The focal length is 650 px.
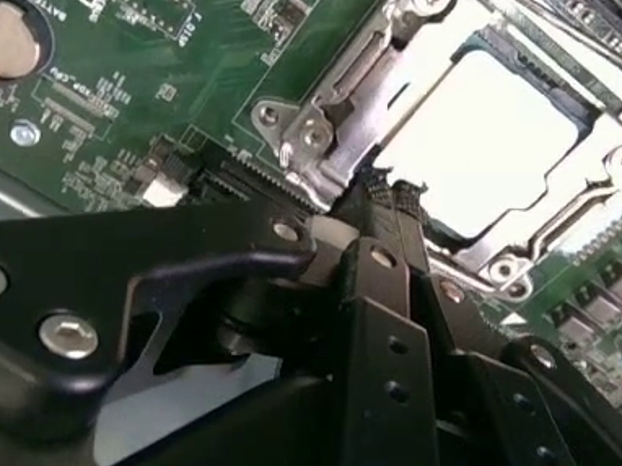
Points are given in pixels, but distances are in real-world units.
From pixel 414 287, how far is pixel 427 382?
0.04 m

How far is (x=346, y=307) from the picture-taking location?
9.9 cm

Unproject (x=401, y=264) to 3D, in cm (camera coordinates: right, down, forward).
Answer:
(1.7, 0.6, 12.1)

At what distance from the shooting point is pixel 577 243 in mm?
190

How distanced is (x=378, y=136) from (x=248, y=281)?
0.253 ft

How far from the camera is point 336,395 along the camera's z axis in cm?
8.1

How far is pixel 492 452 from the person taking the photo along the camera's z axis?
0.270ft

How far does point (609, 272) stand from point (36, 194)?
17.4cm

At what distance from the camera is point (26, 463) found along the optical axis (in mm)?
67

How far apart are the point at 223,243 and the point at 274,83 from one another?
0.273 ft

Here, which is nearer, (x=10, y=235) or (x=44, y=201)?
(x=10, y=235)

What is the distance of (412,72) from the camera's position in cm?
15.9

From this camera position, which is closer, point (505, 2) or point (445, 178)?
point (505, 2)

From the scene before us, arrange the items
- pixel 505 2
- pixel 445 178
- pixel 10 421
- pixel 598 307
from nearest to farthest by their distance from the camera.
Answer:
pixel 10 421
pixel 505 2
pixel 445 178
pixel 598 307

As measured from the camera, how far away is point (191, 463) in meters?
0.07

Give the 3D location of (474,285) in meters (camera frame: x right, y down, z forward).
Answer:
(0.050, 0.016, 0.196)

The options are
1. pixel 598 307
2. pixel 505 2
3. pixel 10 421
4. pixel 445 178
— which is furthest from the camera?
pixel 598 307

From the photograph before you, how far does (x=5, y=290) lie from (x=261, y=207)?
0.05m

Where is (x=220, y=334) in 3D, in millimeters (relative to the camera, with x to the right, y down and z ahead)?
(-15, 17, 107)

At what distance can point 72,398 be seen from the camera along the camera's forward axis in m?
0.07

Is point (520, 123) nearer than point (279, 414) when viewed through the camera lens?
No

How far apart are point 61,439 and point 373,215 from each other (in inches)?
3.21

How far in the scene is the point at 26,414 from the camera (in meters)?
0.07
